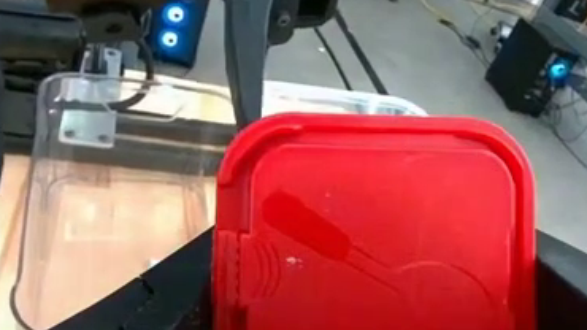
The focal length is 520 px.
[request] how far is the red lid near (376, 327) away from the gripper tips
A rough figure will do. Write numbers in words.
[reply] Four centimetres
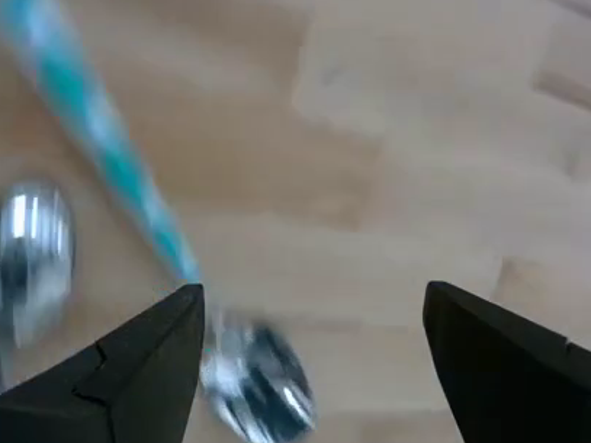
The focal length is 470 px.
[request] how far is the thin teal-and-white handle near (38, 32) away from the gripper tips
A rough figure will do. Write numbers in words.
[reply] Thirteen centimetres
